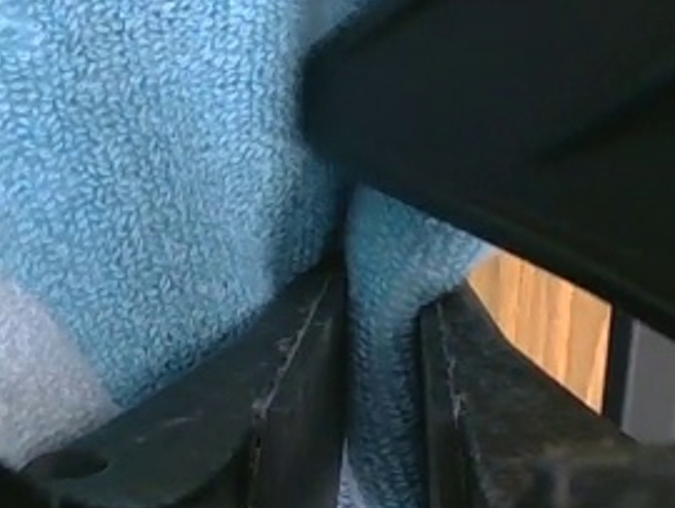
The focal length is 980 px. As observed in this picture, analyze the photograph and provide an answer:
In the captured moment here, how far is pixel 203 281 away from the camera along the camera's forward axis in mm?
113

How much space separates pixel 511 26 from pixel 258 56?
0.028m

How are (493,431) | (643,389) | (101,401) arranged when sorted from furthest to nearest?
(643,389)
(101,401)
(493,431)

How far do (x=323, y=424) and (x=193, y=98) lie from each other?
0.046 m

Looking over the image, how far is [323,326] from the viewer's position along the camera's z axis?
0.121 metres

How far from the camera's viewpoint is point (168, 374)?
0.113 metres

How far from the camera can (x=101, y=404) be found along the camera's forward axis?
0.106 metres

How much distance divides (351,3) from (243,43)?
19 mm

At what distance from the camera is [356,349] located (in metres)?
0.134

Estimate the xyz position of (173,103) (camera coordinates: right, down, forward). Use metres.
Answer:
(-0.016, -0.015, 0.100)

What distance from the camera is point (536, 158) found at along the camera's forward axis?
0.322 ft

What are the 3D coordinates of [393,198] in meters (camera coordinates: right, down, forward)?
(0.007, -0.007, 0.125)

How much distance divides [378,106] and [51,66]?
3.8 centimetres

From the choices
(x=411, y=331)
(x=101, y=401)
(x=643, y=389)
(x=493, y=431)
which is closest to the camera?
(x=493, y=431)

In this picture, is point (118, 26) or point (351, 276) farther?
point (351, 276)

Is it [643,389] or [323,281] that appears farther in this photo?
[643,389]

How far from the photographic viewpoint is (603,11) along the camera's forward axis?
0.090 metres

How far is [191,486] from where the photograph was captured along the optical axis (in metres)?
0.070

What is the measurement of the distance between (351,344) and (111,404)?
0.125 feet

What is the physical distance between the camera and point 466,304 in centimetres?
12.1

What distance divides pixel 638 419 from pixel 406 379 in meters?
0.189

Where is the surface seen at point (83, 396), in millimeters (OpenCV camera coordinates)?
(-26, 14, 104)

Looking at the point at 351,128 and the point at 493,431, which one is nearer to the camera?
the point at 493,431
